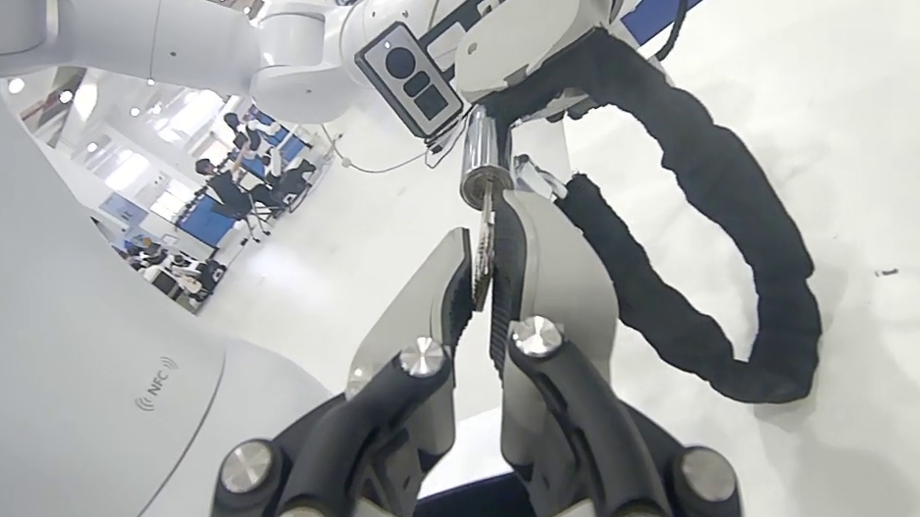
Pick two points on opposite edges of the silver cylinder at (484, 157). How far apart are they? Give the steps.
True size ~ 1.7 cm
Edge pixels: (463, 157), (511, 157)
Size in pixels = 511 - 463 = 48 px
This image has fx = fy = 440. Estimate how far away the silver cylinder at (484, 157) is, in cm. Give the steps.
Depth = focal length * true size / size in pixels = 440 * 1.7 / 48 = 15.6 cm
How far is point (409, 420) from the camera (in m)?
0.076
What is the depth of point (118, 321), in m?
0.302
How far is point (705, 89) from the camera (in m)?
0.498
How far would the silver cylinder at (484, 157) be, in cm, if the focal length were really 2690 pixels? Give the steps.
Depth = focal length * true size / size in pixels = 2690 * 1.7 / 48 = 95.3 cm
